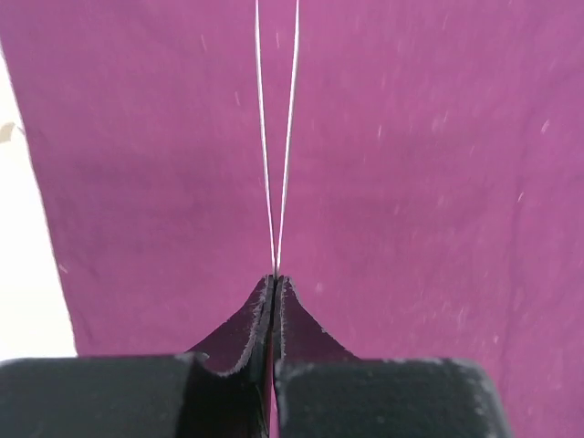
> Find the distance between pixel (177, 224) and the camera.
226 mm, roughly.
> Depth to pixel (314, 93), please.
It's roughly 215 mm from the lens.
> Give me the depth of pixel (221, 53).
Estimated at 206 mm.
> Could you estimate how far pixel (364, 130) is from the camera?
It's roughly 223 mm from the lens.
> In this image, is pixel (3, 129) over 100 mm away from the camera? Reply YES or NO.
YES.
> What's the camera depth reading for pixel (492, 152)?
The depth is 233 mm.
